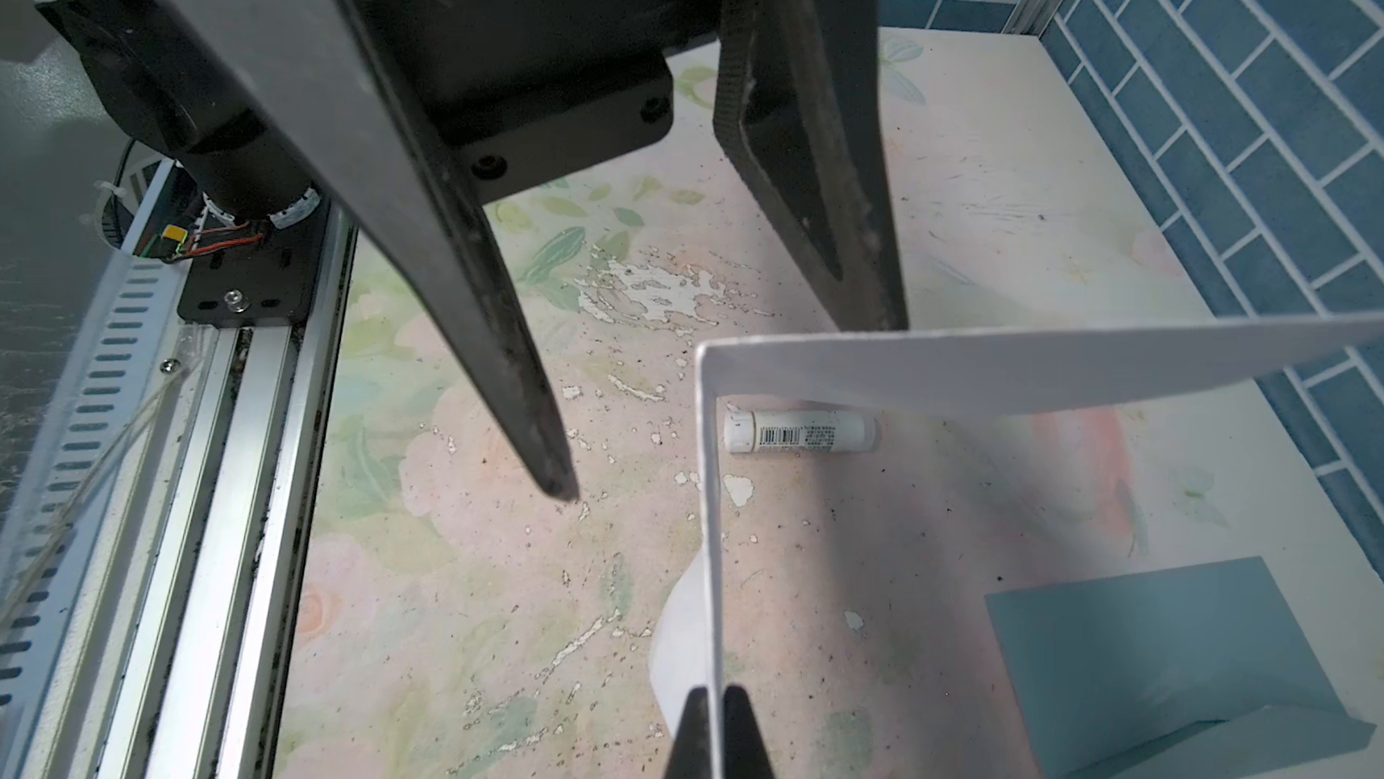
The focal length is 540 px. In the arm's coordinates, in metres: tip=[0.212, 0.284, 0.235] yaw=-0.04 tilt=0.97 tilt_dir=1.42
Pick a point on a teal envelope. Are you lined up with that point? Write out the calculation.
Teal envelope: at (1162, 668)
Where the gripper would land if lowered straight down: (636, 720)
Offset right in the image ~ 0.326 m
Offset up in the image ~ 0.023 m
Image right, in the arm's axes = (cos(yaw), sin(yaw)) = (cos(-0.04), sin(-0.04)) = (0.999, -0.040)
Image up, in the arm's axes = (-sin(yaw), cos(yaw)) = (0.040, 0.999)
Move = offset right * image right + offset up * image up = 0.326 * (0.999, -0.040) + 0.023 * (0.040, 0.999) = (0.327, 0.010) m
Target = tip + move = (0.212, 0.284) + (0.327, 0.010) = (0.539, 0.294) m
Distance to move = sqrt(0.327**2 + 0.010**2) = 0.327 m
Lined up (within 0.02 m)? 0.327 >= 0.02, so no
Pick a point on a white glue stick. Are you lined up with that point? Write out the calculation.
White glue stick: at (802, 431)
Where the gripper would land if lowered straight down: (636, 720)
Offset right in the image ~ 0.096 m
Offset up in the image ~ 0.151 m
Image right, in the arm's axes = (cos(yaw), sin(yaw)) = (cos(-0.04), sin(-0.04)) = (0.999, -0.040)
Image up, in the arm's axes = (-sin(yaw), cos(yaw)) = (0.040, 0.999)
Move = offset right * image right + offset up * image up = 0.096 * (0.999, -0.040) + 0.151 * (0.040, 0.999) = (0.102, 0.147) m
Target = tip + move = (0.212, 0.284) + (0.102, 0.147) = (0.314, 0.431) m
Distance to move = sqrt(0.102**2 + 0.147**2) = 0.179 m
Lined up (within 0.02 m)? 0.179 >= 0.02, so no
